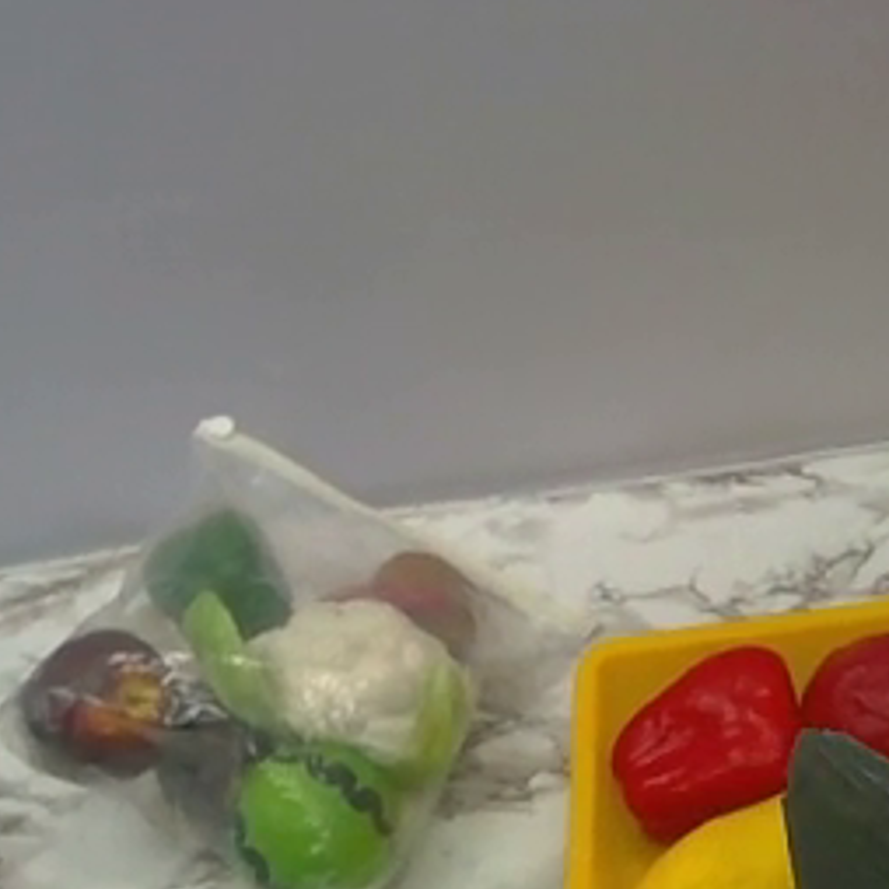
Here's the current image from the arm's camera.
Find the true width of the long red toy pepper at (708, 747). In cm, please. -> 8.5cm
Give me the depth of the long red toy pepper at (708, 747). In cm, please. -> 59.4cm
